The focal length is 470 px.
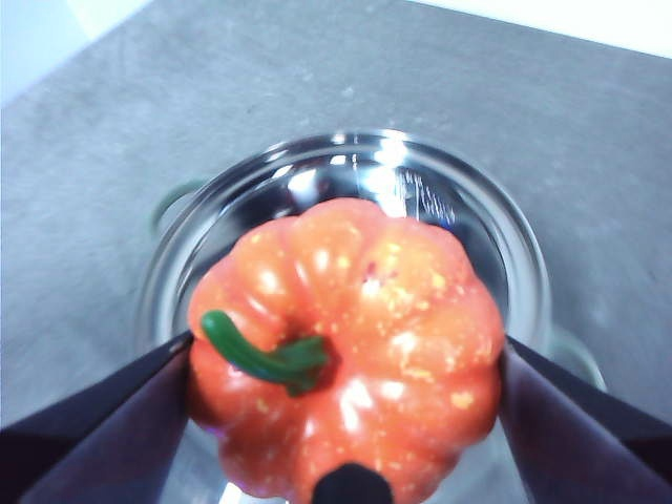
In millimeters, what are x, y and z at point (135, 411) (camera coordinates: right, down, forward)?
(-36, 28, 82)

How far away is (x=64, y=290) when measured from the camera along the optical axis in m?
0.465

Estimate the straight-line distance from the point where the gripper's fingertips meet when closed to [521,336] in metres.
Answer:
0.153

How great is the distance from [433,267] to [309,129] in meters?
0.479

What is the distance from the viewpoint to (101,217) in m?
0.513

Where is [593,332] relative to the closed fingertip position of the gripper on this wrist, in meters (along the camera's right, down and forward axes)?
(0.198, 0.039, 0.243)

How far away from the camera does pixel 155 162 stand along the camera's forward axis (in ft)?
1.809

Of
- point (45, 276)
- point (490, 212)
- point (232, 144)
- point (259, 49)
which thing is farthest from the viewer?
point (259, 49)

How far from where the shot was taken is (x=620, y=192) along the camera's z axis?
0.449 m

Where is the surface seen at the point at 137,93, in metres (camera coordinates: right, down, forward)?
(-0.275, -0.208, 0.632)

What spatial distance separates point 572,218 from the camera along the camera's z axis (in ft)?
1.438

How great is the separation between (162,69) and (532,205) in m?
0.519

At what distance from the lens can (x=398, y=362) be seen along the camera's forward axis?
9.3 cm

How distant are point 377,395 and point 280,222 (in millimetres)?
46

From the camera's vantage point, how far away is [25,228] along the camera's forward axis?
0.518 metres

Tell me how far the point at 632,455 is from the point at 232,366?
7.1 centimetres

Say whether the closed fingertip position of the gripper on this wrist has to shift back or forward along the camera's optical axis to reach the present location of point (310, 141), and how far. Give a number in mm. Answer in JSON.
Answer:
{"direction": "forward", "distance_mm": 202}

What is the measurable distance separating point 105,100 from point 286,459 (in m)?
0.680

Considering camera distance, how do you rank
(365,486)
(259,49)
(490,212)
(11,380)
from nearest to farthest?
(365,486) < (490,212) < (11,380) < (259,49)

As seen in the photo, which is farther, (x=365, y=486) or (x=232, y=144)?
(x=232, y=144)

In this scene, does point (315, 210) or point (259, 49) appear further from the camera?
point (259, 49)

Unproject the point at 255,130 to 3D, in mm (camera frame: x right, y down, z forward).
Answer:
(-105, -142, 562)

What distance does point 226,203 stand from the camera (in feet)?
1.096

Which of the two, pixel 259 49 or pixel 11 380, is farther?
pixel 259 49

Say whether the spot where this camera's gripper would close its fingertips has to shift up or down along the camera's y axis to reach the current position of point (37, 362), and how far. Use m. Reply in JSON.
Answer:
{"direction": "down", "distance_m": 0.074}

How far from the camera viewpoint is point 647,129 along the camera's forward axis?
48.7 centimetres

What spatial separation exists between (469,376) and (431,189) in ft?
0.775
